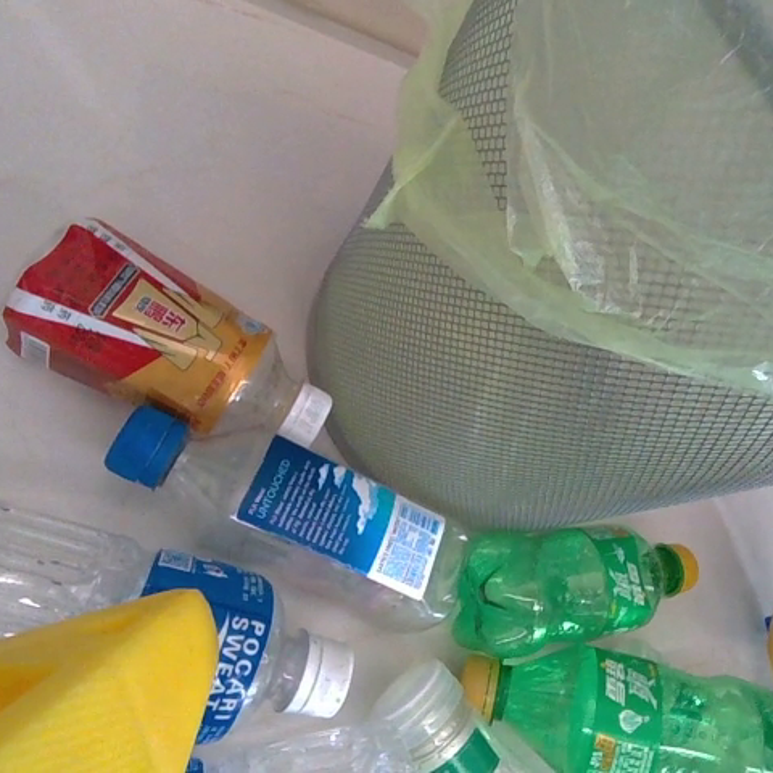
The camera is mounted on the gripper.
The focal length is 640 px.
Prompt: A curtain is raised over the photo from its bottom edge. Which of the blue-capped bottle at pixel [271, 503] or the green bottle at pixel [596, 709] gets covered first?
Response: the green bottle

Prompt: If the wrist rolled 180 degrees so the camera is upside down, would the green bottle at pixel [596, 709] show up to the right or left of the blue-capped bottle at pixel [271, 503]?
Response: left

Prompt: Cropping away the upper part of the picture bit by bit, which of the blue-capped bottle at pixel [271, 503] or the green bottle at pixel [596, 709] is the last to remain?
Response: the green bottle

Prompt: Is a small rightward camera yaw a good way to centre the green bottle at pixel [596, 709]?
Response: yes

